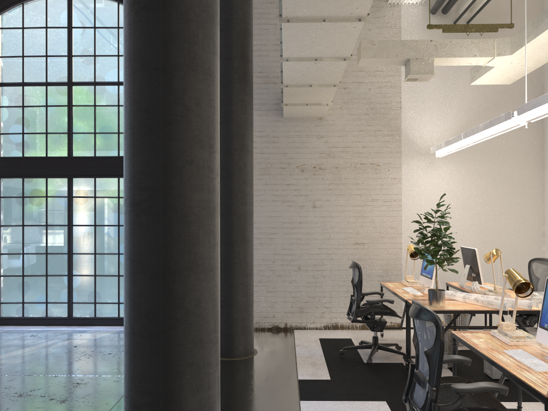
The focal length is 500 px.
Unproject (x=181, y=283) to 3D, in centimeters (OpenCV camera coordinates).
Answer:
(-47, 40, 253)

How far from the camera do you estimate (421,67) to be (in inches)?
186

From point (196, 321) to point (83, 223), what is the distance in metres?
5.43

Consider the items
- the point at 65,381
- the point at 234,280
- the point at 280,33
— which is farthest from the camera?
the point at 234,280

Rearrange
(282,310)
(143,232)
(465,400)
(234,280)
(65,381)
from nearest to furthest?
1. (143,232)
2. (465,400)
3. (65,381)
4. (234,280)
5. (282,310)

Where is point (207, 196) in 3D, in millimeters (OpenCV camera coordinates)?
(-353, -47, 2638)

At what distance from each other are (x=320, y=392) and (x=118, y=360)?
7.81 ft

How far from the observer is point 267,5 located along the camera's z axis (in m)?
7.10

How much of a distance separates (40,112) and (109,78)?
116cm

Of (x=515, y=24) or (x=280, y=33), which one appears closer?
(x=280, y=33)

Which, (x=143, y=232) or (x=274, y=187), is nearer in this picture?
(x=143, y=232)

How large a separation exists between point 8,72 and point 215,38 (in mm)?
6111

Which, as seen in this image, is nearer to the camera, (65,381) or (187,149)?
(187,149)

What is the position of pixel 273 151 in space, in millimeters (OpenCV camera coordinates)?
(-12, -761, 7049)

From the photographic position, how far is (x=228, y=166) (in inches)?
222

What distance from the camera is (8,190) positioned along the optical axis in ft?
24.4

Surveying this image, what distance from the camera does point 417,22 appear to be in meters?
7.05

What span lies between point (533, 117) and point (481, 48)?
3.28 feet

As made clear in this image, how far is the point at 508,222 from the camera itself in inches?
274

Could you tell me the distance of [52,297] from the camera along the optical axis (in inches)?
291

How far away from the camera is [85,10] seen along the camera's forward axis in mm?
7484

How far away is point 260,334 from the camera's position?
6752 millimetres

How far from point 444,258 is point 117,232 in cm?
478
